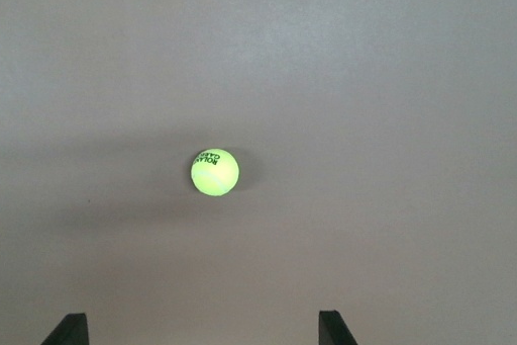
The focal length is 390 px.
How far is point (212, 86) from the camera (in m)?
0.570
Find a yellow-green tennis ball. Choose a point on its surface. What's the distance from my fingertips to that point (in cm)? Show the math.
Where the fingertips would meet: at (203, 318), depth ≈ 16.4 cm
Yellow-green tennis ball: at (214, 168), depth ≈ 53.8 cm
Ahead = object depth − fingertip depth = 53.8 − 16.4 = 37.4 cm
Right of the fingertips ≈ -1.0 cm
Down from the fingertips ≈ -7.0 cm
Total distance = √(ahead² + right² + down²) = √(37.4² + (-1.0)² + (-7.0)²) = 38.1 cm
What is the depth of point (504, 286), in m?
0.649
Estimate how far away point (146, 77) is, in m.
0.567
